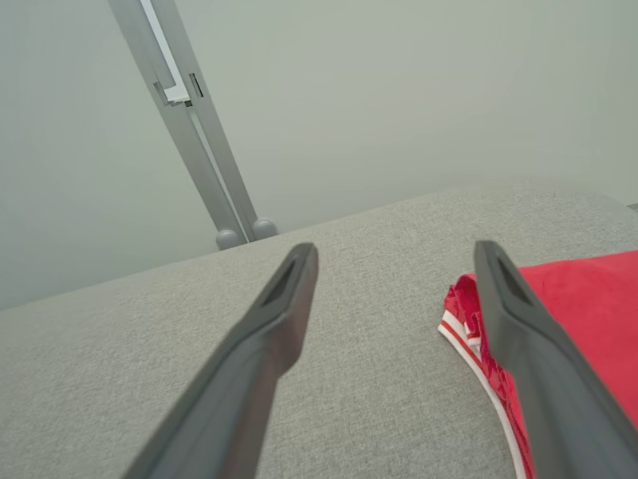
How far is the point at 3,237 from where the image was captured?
2.367 ft

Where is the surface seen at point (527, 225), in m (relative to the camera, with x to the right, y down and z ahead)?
(0.199, -0.013, 0.352)

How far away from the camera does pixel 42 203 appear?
69.5 cm

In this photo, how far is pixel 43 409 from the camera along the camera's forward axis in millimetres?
310

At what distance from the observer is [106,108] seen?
622 mm

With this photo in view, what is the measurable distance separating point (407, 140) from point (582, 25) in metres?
0.346

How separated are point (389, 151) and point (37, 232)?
60.8 cm

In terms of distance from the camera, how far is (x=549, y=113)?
65.3 cm

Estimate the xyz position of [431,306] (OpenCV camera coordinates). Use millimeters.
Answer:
(86, 51, 295)

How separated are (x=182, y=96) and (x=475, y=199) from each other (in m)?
0.465

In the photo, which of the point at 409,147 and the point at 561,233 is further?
the point at 409,147

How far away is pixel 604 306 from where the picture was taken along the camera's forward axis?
0.724ft

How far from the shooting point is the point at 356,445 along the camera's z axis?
22.7 centimetres

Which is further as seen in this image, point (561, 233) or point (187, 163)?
point (187, 163)

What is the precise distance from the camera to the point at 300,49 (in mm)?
595

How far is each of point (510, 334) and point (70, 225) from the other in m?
0.785

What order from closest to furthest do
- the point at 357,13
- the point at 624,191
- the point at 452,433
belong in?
the point at 452,433 → the point at 357,13 → the point at 624,191

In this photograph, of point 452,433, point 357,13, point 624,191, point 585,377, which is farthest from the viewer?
point 624,191

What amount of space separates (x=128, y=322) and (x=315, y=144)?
41.7 centimetres

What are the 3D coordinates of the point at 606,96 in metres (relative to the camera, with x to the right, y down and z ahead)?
(0.520, -0.259, 0.632)

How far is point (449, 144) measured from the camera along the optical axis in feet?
2.252

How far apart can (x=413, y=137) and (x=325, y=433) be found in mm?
554

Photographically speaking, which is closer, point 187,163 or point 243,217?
point 187,163
